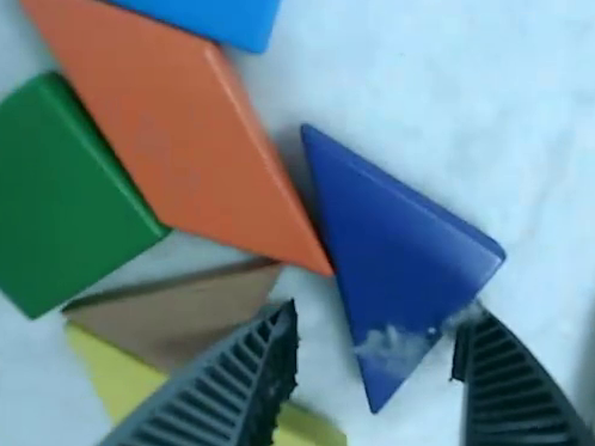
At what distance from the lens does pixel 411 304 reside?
0.10m

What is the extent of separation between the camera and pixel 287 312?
4.27 inches

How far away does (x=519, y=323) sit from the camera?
0.12m

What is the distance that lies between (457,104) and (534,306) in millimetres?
48

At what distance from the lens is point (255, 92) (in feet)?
0.33

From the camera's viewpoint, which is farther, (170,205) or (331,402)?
(331,402)

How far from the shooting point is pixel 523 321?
0.12 meters

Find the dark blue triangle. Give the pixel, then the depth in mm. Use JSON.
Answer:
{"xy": [393, 255], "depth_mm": 101}

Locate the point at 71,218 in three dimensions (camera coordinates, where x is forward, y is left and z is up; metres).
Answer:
(0.101, 0.041, 0.001)

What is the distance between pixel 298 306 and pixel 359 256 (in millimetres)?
22

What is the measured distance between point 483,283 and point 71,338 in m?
0.09

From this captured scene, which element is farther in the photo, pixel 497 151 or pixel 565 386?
pixel 565 386

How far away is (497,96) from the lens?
0.10m

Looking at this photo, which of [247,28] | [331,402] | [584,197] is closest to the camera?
[247,28]

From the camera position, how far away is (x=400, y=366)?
11.1cm

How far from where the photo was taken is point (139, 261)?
113 mm

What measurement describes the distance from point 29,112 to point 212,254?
4.1 cm

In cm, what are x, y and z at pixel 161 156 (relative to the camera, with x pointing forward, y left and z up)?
(9.5, 2.3, 1.2)
